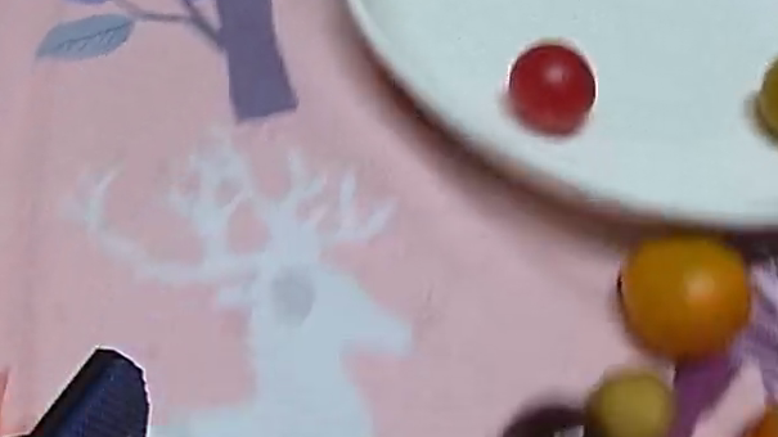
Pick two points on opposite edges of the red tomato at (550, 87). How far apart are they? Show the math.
Physical size ≈ 3.2 cm
Edges: (510, 68), (591, 108)
Size in the image = √((591 − 510)² + (108 − 68)²) = 90 px
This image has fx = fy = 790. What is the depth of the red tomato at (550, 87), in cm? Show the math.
Depth = focal length × physical size ÷ size in the image = 790 × 3.2 ÷ 90 = 28.1 cm
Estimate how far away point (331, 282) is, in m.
0.238
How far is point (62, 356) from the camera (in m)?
0.203
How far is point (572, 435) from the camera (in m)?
0.188
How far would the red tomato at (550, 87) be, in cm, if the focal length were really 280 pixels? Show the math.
Depth = focal length × physical size ÷ size in the image = 280 × 3.2 ÷ 90 = 10.0 cm
